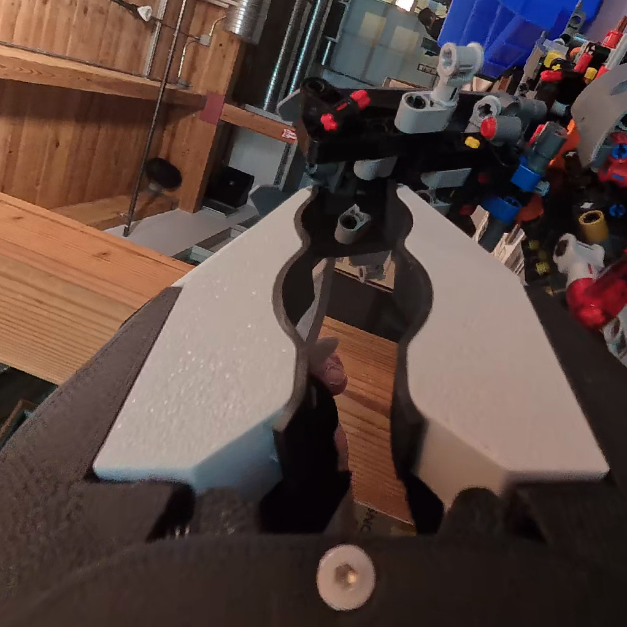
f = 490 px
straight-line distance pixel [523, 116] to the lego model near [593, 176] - 1.2in.
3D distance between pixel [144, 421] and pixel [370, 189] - 3.6in.
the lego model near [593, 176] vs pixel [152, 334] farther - The lego model near [593, 176].
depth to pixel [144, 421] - 2.9in.
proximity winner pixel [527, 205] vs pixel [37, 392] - Pixel [527, 205].
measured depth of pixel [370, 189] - 5.5in.
